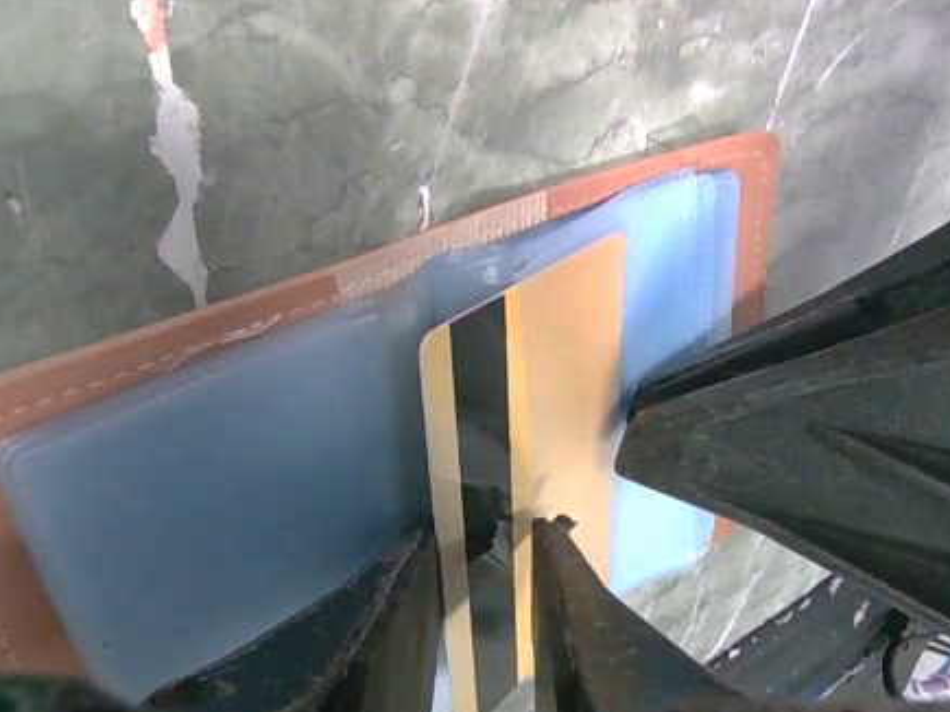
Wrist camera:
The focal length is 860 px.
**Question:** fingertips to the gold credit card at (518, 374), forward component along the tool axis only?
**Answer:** 2.0 cm

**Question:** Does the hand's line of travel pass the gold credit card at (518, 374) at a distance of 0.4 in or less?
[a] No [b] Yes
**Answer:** [a] No

